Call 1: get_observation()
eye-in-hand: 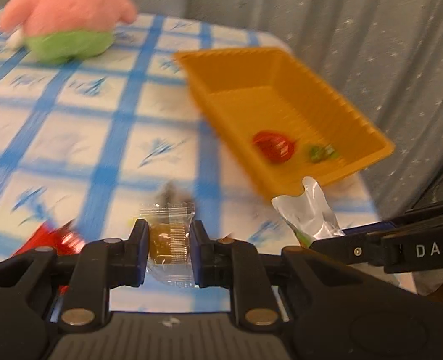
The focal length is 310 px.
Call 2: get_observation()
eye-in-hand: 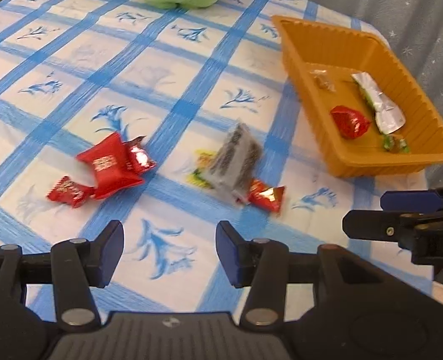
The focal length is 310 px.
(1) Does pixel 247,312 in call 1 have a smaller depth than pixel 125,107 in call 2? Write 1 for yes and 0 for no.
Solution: 1
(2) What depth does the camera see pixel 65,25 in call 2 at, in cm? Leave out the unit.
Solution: 43.1
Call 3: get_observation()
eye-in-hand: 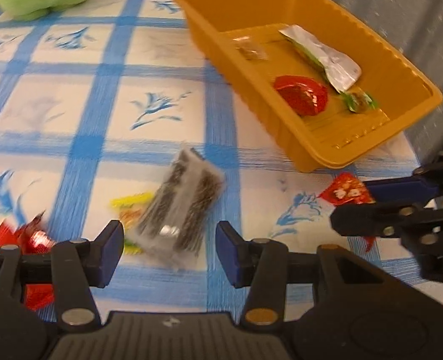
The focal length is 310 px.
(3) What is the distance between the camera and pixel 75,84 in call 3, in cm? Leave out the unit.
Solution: 29.0
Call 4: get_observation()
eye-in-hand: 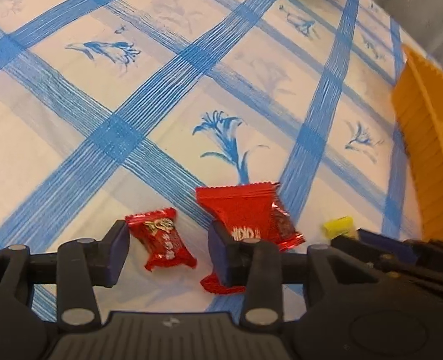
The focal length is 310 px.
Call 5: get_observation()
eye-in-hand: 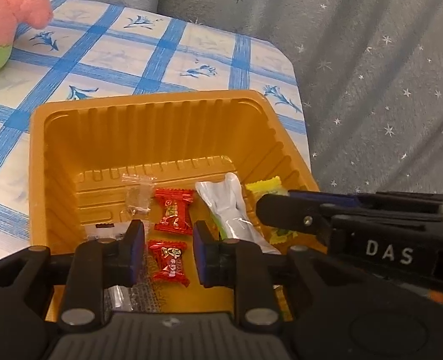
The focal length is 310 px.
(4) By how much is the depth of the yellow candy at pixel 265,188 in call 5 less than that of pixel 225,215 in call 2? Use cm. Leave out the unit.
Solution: 8.8
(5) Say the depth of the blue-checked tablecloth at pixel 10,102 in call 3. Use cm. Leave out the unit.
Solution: 26.2
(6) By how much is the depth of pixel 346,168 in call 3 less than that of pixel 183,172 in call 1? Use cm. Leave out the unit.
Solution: 8.1
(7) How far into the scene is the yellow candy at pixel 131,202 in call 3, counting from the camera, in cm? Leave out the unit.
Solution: 22.4
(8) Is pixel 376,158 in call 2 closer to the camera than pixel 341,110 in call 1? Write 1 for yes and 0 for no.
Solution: 1
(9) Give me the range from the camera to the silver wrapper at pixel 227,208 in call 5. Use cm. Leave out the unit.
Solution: 26.6
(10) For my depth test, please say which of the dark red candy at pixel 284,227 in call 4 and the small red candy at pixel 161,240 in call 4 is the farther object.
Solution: dark red candy
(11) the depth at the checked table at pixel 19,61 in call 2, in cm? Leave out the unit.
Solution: 36.0
